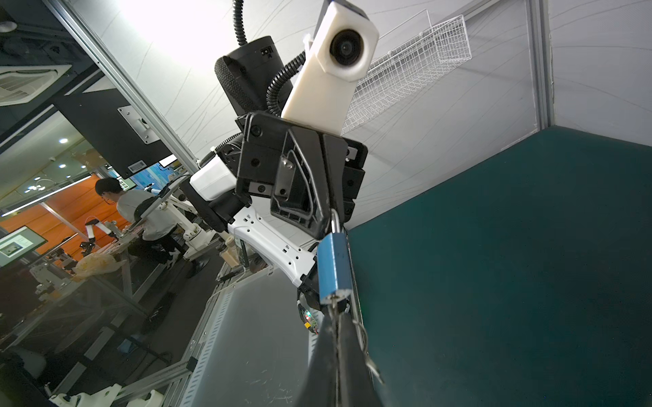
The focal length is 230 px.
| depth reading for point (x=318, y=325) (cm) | 55 |
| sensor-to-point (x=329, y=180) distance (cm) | 14 |
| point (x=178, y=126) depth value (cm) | 65 |
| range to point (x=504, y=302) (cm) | 41 |
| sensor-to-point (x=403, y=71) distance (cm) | 62 |
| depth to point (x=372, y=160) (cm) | 75 |
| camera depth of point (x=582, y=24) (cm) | 53 |
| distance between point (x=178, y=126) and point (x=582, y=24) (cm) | 104 |
